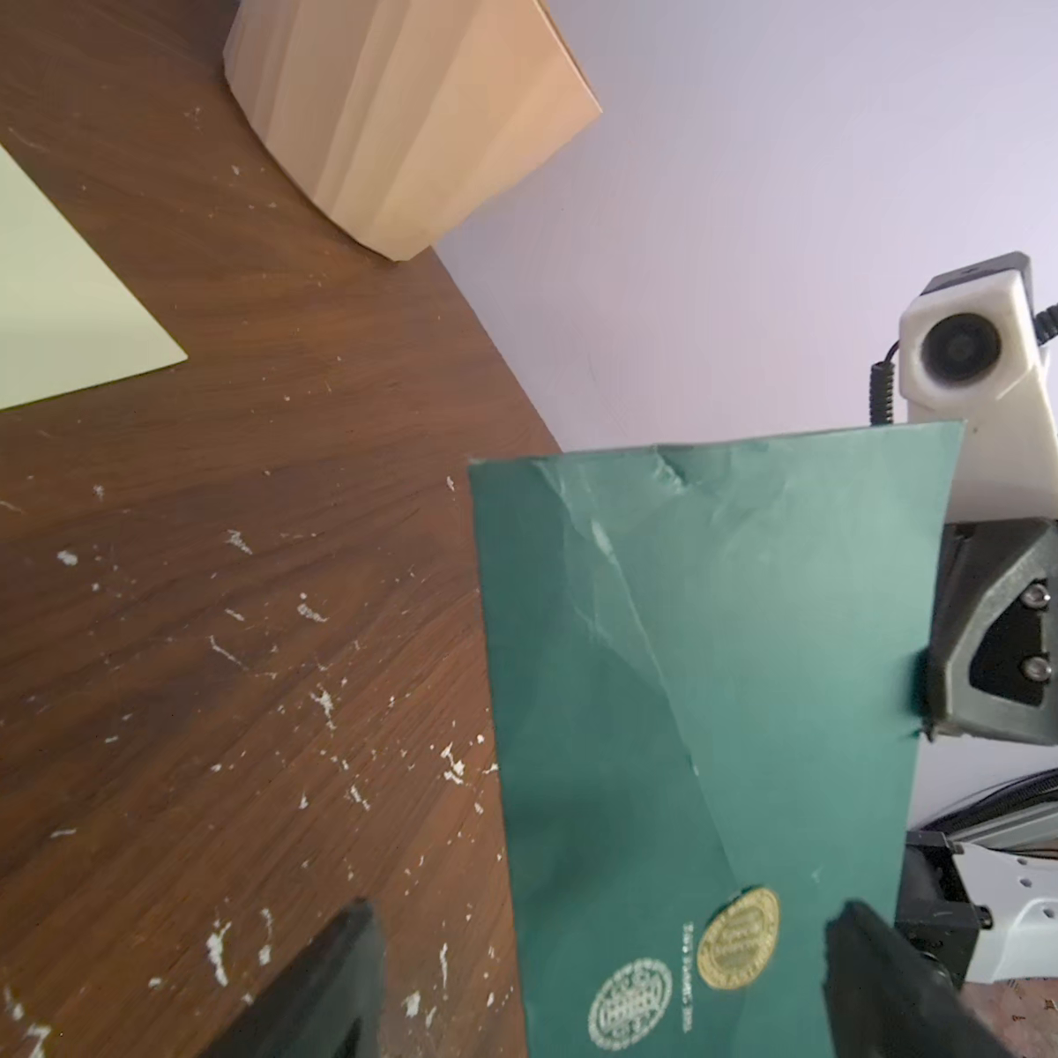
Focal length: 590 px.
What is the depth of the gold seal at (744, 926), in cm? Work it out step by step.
Actual span ≈ 2.6 cm
Endpoints: (719, 988), (761, 887)
Apparent span = √((761 - 719)² + (988 - 887)²) = 109 px
Depth = focal length × actual span / apparent span = 590 × 2.6 / 109 = 14.1 cm
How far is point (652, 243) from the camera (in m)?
0.52
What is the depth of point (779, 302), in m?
0.52
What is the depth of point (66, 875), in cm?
14.6
